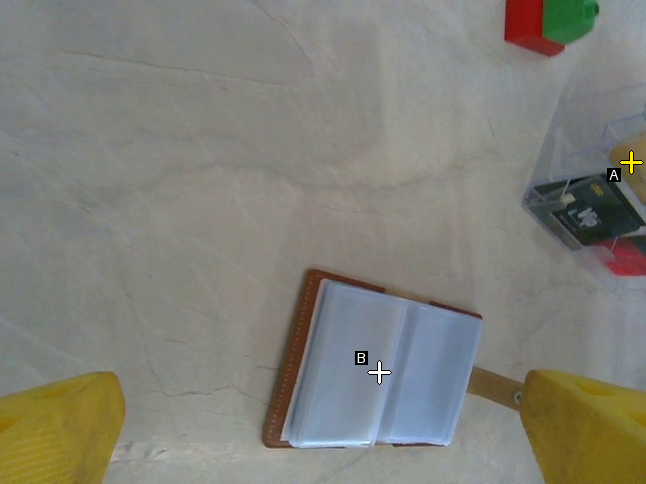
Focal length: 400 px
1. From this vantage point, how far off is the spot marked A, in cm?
Close to 30.3 centimetres.
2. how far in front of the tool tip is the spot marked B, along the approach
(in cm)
About 12.2 centimetres along the axis.
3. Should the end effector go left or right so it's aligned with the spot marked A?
Going by the photo, right.
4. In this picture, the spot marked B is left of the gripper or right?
It's right for the spot marked B.
